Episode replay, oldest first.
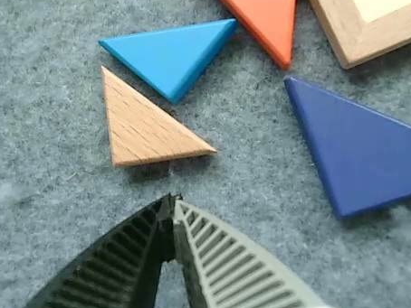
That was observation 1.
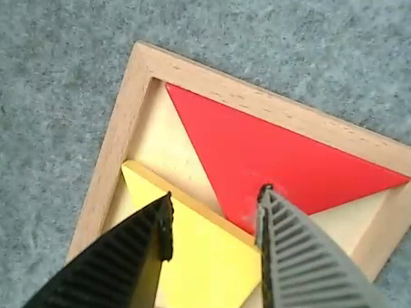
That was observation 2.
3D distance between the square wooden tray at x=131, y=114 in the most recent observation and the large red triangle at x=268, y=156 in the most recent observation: 5 cm
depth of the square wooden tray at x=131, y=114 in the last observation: 15 cm
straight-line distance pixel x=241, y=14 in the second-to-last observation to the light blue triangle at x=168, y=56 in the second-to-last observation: 3 cm
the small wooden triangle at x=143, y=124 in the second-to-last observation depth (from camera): 13 cm
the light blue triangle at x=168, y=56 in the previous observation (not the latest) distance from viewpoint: 13 cm
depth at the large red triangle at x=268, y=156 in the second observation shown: 15 cm
